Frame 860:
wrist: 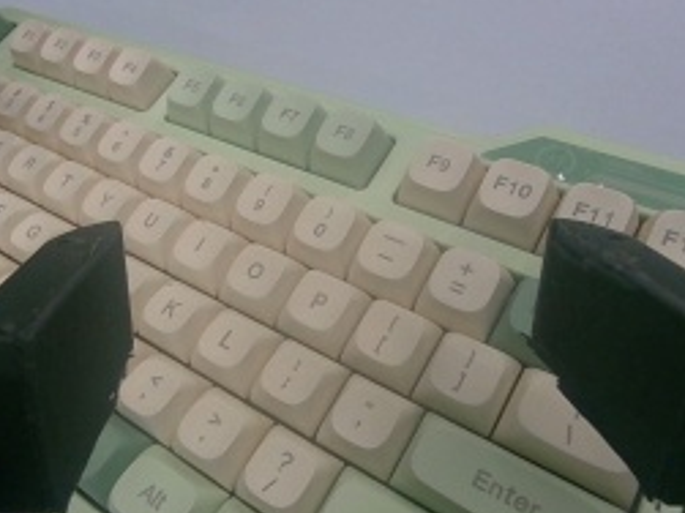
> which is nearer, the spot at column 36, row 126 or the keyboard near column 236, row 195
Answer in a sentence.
The closer one is the keyboard near column 236, row 195.
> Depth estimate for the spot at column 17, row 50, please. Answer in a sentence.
The camera is 21.6 cm from the spot at column 17, row 50.
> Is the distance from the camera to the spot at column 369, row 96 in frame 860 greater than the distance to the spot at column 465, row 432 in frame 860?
yes
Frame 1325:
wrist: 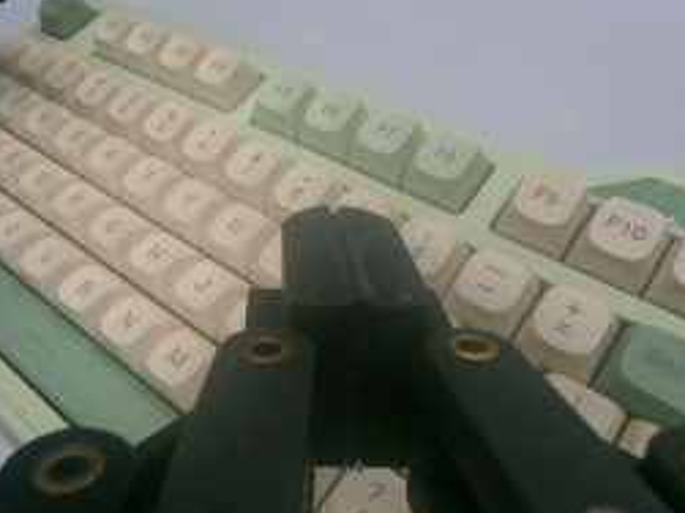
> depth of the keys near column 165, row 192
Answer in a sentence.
It's roughly 17.4 cm from the lens.
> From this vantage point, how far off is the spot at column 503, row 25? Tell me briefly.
25.5 cm or so.
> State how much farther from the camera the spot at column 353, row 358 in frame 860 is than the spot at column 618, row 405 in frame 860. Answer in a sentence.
That's about 5.5 cm.
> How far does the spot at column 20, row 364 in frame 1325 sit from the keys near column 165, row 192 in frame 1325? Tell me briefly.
About 6.2 cm, straight-line.
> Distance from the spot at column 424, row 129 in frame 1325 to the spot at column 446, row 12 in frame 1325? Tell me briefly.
Estimated: 11.9 cm.
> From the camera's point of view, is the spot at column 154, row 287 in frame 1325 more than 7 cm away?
yes
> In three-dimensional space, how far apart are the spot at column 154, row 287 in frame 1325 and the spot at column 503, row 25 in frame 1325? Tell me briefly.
Looks like 18.6 cm.
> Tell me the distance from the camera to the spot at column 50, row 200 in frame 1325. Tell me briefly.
Close to 17.7 cm.
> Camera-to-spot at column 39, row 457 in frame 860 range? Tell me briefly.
6.6 cm, roughly.
